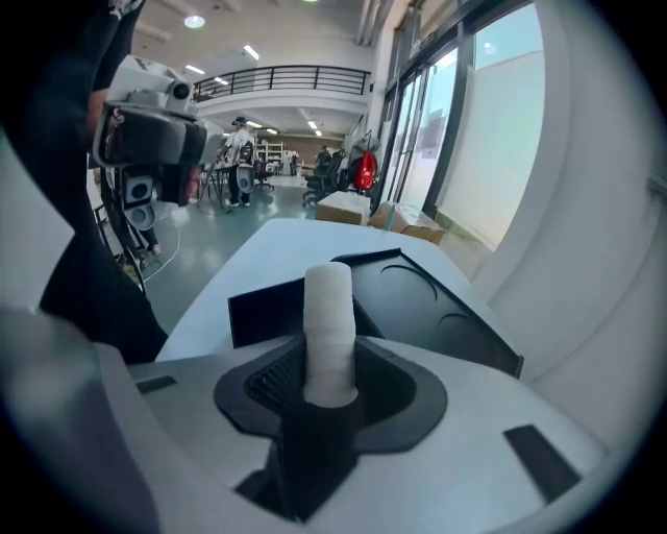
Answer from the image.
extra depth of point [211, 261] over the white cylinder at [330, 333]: 135.7 cm
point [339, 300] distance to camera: 9.9 cm
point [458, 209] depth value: 99.6 cm
